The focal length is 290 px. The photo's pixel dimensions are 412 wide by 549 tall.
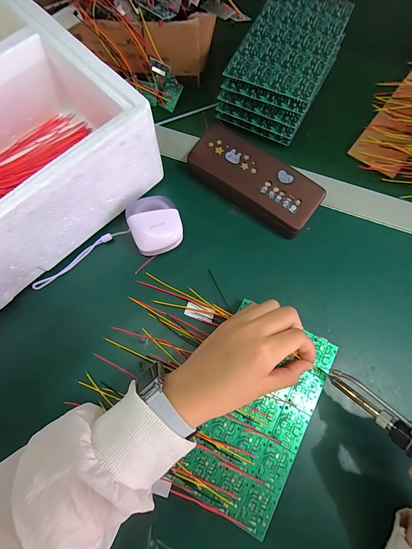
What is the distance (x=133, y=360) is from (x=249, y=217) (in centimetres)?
20.2

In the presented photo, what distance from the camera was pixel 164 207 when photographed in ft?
1.027

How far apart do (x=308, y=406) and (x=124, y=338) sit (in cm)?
19.0

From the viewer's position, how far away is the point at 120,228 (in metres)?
0.334

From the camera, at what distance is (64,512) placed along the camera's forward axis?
0.666ft

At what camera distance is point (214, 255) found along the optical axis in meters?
0.326

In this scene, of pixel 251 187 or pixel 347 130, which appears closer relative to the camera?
pixel 251 187

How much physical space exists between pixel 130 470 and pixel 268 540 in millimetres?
146

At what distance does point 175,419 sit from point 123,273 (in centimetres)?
15.9

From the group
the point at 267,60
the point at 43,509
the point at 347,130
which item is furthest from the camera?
the point at 347,130

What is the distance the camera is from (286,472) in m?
0.250

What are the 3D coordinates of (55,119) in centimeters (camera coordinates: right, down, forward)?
(-17.9, -18.4, 34.2)

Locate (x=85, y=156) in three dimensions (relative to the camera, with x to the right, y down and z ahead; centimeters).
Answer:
(-9.8, -9.6, 23.4)

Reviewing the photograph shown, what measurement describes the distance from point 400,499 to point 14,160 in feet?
1.691

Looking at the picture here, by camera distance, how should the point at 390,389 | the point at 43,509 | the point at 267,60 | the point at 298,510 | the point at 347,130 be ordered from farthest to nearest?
1. the point at 347,130
2. the point at 267,60
3. the point at 390,389
4. the point at 298,510
5. the point at 43,509

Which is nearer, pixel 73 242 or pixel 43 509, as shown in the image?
pixel 43 509

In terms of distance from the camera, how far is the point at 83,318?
30.4cm

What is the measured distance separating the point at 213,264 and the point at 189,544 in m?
0.255

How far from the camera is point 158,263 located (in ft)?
1.060

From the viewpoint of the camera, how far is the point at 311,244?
32.6cm

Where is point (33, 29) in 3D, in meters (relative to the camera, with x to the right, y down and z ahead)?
(-0.168, -0.238, 0.280)

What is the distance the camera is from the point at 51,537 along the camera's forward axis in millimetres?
198
